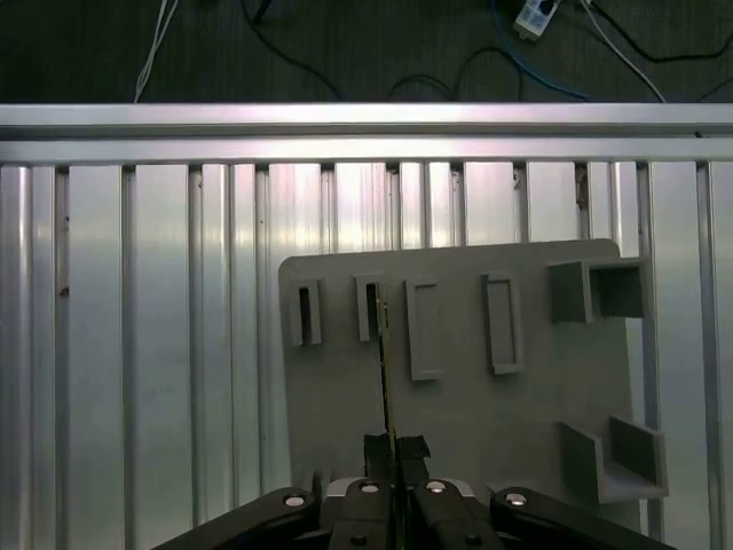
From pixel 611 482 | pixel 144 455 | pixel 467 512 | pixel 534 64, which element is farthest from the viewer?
pixel 534 64

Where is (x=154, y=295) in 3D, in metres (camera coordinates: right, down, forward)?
(-0.126, 0.008, 0.271)

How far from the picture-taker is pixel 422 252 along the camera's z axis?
0.270 m

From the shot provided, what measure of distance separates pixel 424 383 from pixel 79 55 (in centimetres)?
129.9

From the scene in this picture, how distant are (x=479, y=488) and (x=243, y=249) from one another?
20.0 cm

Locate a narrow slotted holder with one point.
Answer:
[369,309]

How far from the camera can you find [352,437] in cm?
26.4

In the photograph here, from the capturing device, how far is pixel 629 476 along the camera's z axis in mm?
248

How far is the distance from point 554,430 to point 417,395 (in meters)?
0.086

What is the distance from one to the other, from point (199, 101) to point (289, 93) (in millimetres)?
223

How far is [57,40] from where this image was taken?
112.5 cm

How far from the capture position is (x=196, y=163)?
276mm

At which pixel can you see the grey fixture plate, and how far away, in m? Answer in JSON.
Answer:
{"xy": [481, 423], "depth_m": 0.268}

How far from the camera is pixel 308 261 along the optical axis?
26.6 centimetres

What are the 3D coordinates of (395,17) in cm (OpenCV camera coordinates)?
(7.9, -67.2, 114.7)

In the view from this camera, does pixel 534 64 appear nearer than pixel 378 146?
No

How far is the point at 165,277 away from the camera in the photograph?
0.890ft

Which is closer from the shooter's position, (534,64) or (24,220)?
(24,220)

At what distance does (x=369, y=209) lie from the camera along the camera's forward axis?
0.911 feet
